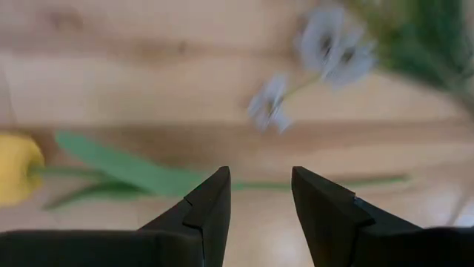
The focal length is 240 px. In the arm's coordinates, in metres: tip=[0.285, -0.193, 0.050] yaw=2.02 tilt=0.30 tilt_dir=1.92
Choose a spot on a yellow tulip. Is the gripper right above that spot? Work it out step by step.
Yellow tulip: at (20, 151)
Where the gripper would land: (227, 132)
Offset right in the picture ≈ -0.117 m
Offset up in the picture ≈ 0.004 m
Picture right, in the arm's axes = (cos(yaw), sin(yaw)) = (cos(2.02), sin(2.02)) = (-0.434, 0.901)
Picture up, in the arm's axes = (-sin(yaw), cos(yaw)) = (-0.901, -0.434)
Move = offset right × picture right + offset up × picture up = -0.117 × (-0.434, 0.901) + 0.004 × (-0.901, -0.434) = (0.047, -0.107) m
New position = tip + move = (0.285, -0.193) + (0.047, -0.107) = (0.332, -0.300) m
Length of the move = √(0.047² + (-0.107)²) = 0.117 m
Lined up (within 0.02 m)? 0.117 ≥ 0.02, so no
